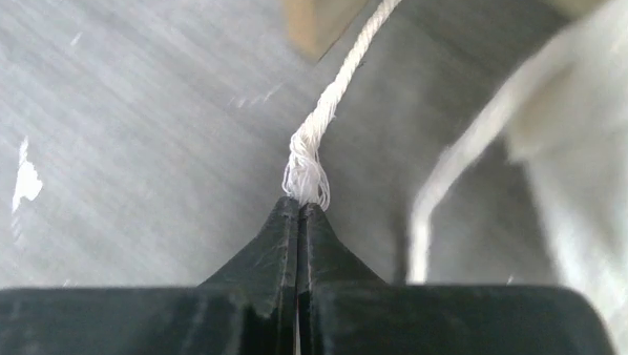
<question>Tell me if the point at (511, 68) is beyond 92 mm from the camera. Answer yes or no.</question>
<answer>Yes</answer>
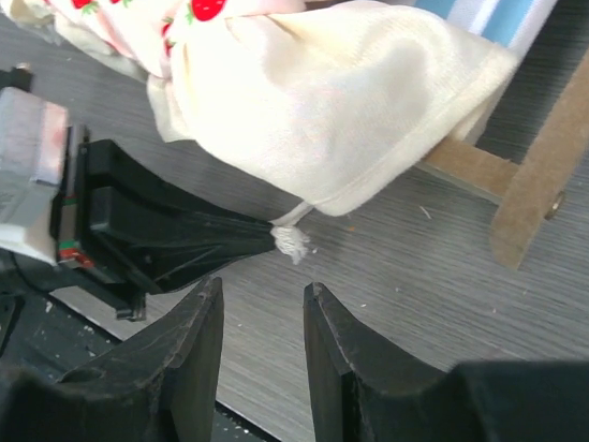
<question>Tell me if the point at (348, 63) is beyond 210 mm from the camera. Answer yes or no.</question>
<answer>No</answer>
